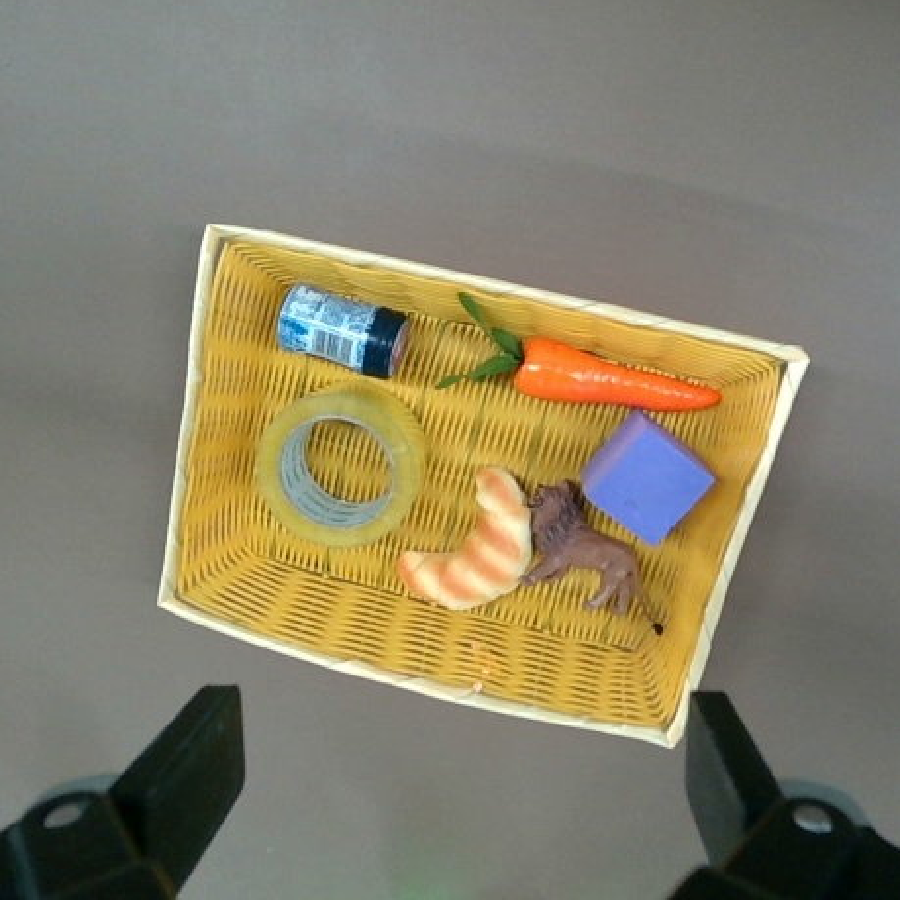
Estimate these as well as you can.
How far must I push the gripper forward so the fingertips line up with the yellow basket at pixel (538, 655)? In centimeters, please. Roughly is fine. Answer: 39 cm
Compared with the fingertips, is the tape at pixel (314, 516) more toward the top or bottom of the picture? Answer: top
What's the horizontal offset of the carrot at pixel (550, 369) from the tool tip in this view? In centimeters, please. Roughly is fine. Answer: 3 cm right
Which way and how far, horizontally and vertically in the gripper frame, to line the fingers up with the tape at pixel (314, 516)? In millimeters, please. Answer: 133 mm left, then 43 mm down
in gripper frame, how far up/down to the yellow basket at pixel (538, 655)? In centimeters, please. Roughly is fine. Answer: 15 cm down
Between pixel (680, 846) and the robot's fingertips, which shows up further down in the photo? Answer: pixel (680, 846)
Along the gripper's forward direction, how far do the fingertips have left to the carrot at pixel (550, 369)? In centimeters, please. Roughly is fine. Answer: 36 cm
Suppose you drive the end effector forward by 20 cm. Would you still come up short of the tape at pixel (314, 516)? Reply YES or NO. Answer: YES
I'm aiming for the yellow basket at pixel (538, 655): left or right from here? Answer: right
